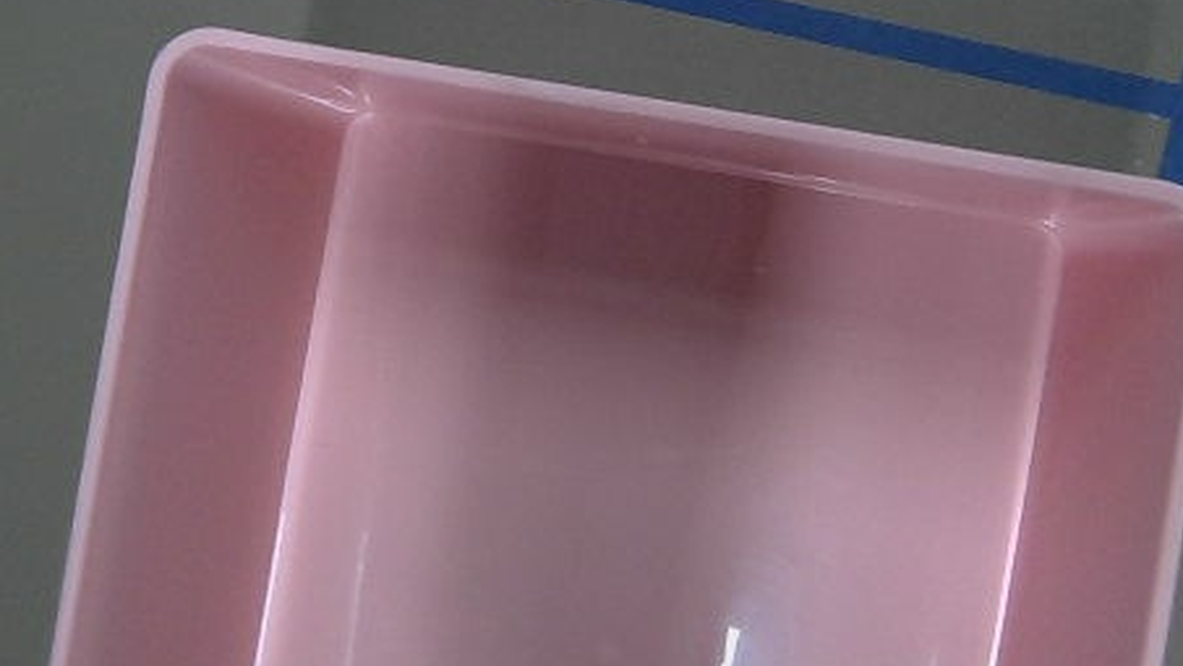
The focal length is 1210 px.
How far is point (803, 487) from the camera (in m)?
0.364
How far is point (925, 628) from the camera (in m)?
0.358
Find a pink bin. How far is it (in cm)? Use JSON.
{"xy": [562, 440], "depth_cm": 37.5}
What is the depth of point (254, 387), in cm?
35.8
